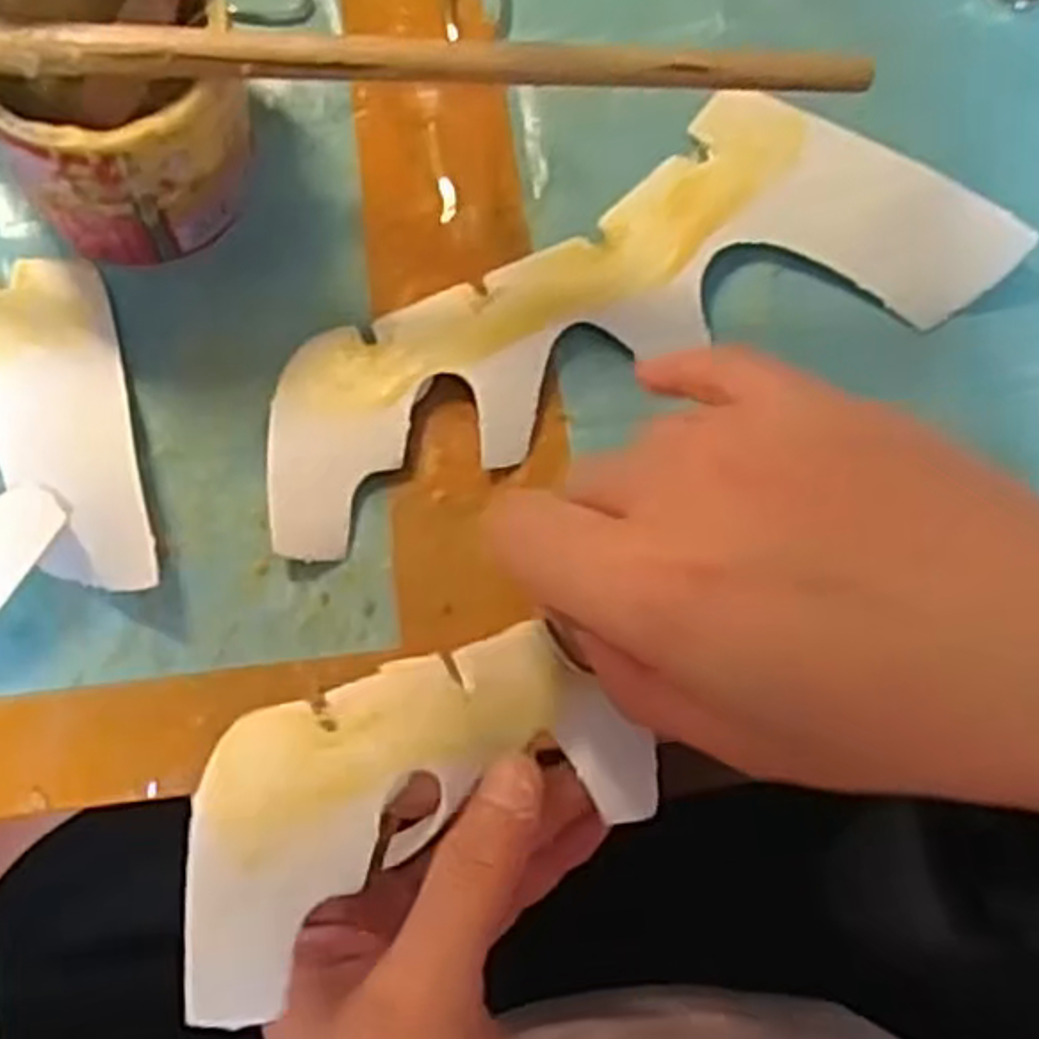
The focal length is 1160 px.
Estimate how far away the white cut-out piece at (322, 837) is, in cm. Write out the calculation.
Edges: (183, 998), (656, 741)
True size ~ 12.1 cm
Apparent size = sqrt((656 - 183)**2 + (998 - 741)**2) = 538 px
Depth = focal length * true size / apparent size = 1160 * 12.1 / 538 = 26.1 cm
